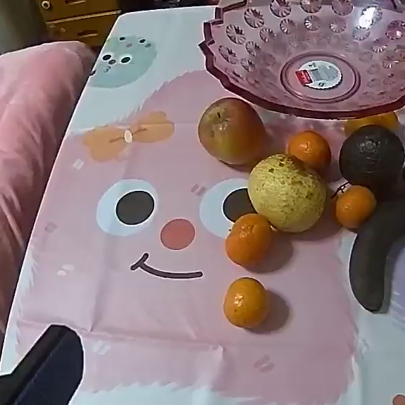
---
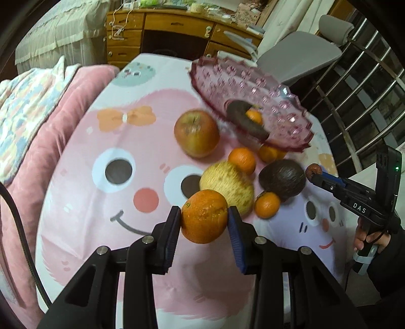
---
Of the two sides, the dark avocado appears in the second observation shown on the right.
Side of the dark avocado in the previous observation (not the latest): right.
